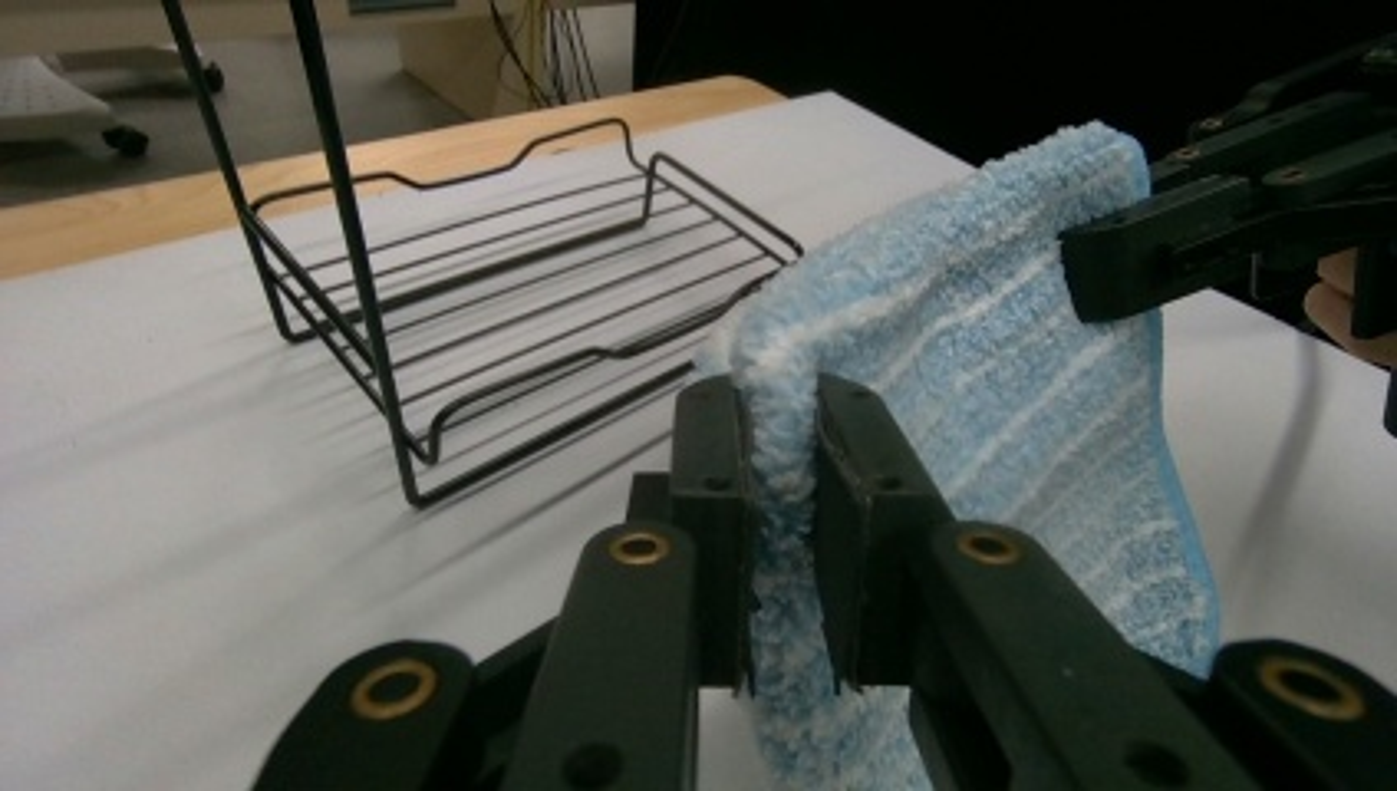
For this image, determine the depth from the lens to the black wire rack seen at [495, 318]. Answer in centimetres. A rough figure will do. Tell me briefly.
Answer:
About 33 cm.
